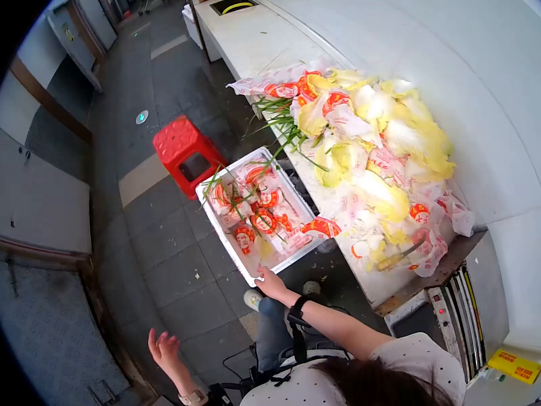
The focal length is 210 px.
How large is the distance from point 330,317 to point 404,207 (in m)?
0.36

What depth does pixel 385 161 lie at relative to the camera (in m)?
0.54

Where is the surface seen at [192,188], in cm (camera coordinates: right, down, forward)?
(-53.1, -10.1, 134.3)

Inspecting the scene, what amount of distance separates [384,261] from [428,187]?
0.876 ft

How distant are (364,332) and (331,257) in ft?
3.44

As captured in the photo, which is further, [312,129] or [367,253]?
[312,129]

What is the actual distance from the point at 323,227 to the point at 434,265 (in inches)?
15.10

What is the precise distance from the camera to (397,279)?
52.5cm

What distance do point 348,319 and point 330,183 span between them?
0.40 meters

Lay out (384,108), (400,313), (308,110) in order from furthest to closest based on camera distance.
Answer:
1. (308,110)
2. (384,108)
3. (400,313)

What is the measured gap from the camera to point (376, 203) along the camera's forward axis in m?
0.54

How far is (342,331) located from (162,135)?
4.339ft

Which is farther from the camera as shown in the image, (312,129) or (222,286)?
(222,286)

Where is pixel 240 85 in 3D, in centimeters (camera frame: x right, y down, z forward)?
(-12.3, -42.6, 67.4)

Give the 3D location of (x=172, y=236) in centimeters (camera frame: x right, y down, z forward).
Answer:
(-74.5, 24.3, 144.2)

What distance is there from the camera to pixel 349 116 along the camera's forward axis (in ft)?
1.49

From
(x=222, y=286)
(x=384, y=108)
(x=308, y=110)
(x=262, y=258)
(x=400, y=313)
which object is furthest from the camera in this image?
(x=222, y=286)

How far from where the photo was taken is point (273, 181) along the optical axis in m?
1.15

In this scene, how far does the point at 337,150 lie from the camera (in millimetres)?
567

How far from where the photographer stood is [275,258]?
1199 mm

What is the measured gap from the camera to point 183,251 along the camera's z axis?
1.41 metres

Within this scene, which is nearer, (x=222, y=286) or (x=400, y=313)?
(x=400, y=313)

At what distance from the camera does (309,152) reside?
2.119 ft
